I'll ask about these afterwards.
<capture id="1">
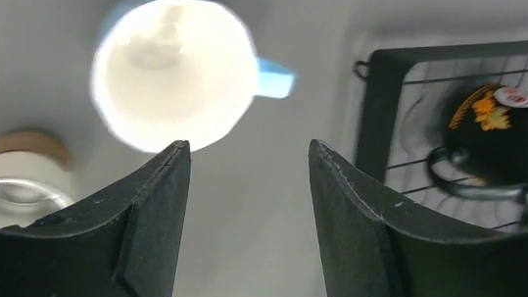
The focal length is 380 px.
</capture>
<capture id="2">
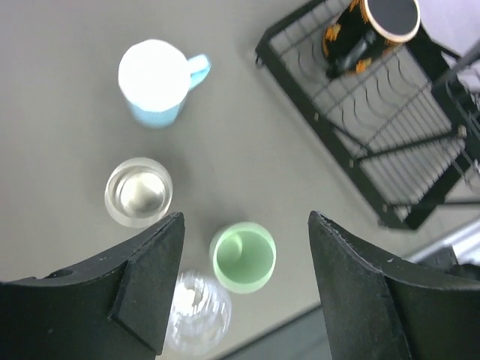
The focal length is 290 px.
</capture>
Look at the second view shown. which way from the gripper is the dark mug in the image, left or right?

Right

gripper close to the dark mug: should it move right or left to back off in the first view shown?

Left

